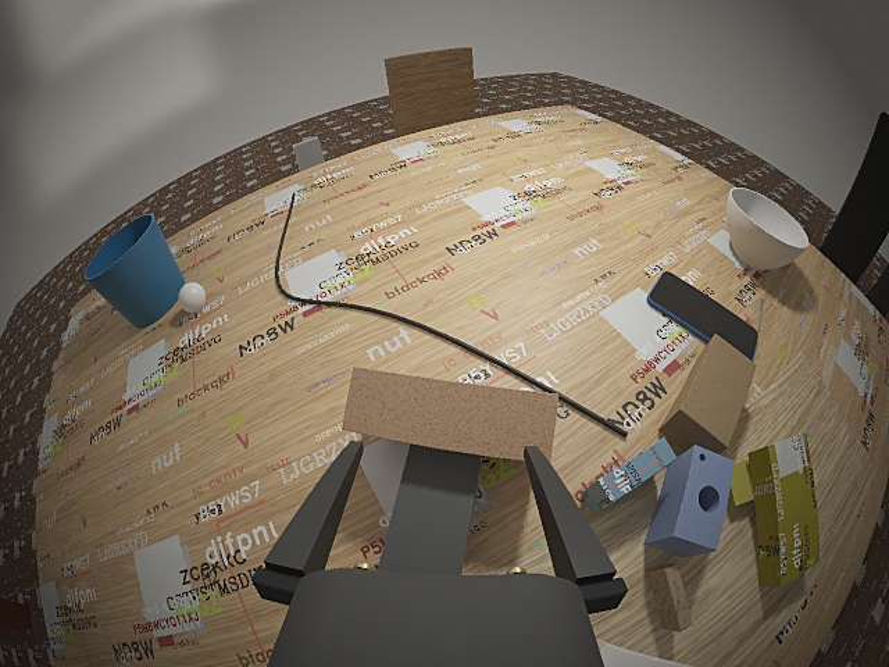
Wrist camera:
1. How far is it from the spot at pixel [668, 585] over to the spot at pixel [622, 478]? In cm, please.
9 cm
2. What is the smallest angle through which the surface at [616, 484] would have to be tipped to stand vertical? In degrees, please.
90°
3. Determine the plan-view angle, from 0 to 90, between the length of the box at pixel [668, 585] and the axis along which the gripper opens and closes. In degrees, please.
79°
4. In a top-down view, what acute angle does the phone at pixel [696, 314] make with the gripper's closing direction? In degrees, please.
44°
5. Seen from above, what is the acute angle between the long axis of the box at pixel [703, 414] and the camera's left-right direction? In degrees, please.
43°
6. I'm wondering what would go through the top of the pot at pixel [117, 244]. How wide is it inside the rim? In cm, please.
14 cm
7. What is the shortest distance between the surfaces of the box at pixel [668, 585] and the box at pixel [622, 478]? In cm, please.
7 cm
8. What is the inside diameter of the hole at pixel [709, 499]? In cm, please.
2 cm
